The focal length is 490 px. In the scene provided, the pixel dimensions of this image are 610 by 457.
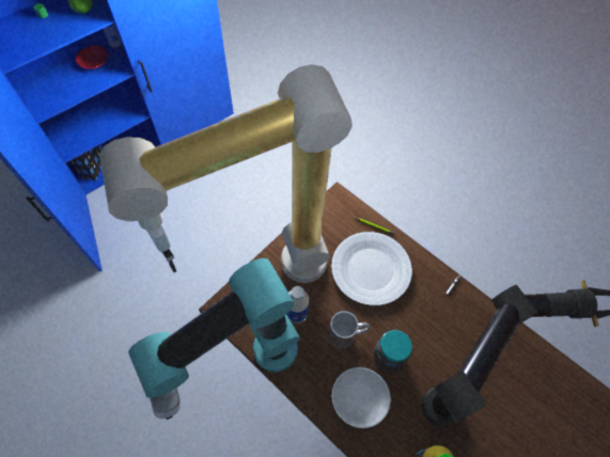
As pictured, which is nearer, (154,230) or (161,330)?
(154,230)

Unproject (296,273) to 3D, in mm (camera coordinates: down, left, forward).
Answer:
(121, 23, 1299)

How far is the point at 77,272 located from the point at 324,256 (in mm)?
1297

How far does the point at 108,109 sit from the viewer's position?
213.7cm

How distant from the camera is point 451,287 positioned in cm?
132.3

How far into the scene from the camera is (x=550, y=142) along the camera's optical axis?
2.433 metres

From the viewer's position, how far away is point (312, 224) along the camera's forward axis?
1.093 meters

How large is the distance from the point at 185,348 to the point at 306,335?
0.457m

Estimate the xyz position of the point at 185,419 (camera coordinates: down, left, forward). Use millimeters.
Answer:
(703, 441, 1771)

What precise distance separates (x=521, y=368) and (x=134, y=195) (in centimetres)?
102.2

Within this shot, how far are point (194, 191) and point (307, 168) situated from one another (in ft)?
4.715

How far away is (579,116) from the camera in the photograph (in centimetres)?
251.6

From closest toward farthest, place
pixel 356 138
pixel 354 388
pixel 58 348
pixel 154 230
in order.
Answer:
1. pixel 154 230
2. pixel 354 388
3. pixel 58 348
4. pixel 356 138

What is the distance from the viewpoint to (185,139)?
79.0cm

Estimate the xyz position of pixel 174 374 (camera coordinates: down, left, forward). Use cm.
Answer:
(26.2, 23.4, 86.5)

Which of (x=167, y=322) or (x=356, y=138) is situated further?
(x=356, y=138)

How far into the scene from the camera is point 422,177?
2313mm

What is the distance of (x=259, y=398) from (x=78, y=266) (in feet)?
3.134

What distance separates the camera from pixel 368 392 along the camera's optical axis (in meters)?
1.188

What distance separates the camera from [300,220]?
108.0 centimetres

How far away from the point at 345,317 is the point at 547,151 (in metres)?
1.713

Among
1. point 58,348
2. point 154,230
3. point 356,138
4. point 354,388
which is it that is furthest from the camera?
point 356,138

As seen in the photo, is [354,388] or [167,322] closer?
[354,388]
